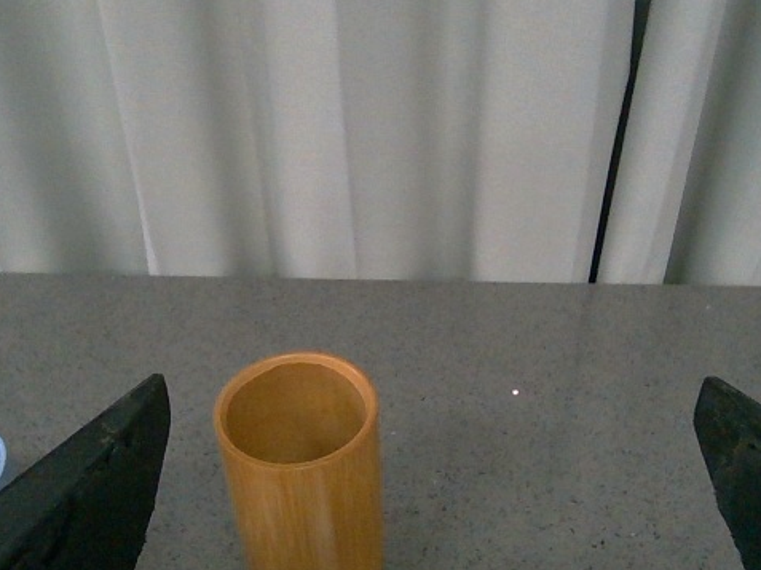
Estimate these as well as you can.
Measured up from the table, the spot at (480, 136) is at 15.2 cm.
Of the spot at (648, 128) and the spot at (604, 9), the spot at (604, 9) is higher.
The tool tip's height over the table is 28.0 cm.
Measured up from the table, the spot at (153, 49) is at 23.7 cm.
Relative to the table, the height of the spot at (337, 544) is 7.0 cm.
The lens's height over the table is 35.0 cm.
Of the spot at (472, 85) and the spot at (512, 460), the spot at (472, 85) is higher.
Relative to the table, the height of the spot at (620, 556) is 0.0 cm.
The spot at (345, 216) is 7.4 cm above the table.
